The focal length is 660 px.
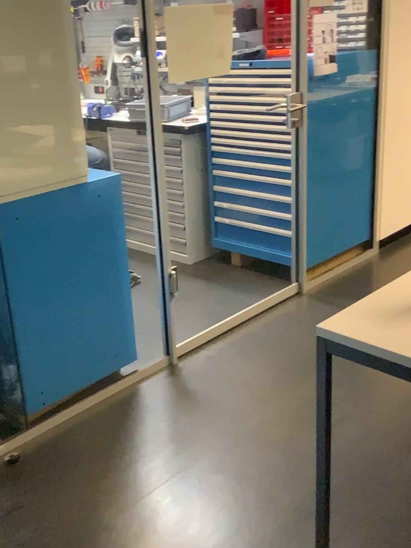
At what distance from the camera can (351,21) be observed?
362cm

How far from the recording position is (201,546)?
6.60 feet

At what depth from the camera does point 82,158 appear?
2.53m

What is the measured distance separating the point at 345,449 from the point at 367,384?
1.56ft

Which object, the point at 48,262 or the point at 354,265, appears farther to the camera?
the point at 354,265

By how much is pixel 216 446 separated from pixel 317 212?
1.77 m

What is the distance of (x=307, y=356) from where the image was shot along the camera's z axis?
3117mm

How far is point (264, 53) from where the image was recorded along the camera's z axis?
4.14 metres

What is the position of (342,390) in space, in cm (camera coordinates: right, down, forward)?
(56, 48, 280)

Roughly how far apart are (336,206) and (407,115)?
885 mm

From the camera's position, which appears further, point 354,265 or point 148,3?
point 354,265

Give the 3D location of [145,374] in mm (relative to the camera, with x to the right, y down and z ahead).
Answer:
(-268, 446, 2959)

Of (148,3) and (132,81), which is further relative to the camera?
(132,81)

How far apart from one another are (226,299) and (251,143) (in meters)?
0.91

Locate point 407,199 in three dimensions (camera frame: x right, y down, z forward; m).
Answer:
(1.36, -0.50, 4.53)

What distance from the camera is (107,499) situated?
2.21m

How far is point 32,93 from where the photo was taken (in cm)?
227

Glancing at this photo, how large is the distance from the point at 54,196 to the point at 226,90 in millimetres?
1723

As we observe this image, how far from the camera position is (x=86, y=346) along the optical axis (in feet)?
8.99

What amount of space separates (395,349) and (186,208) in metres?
2.76

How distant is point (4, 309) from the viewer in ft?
8.16
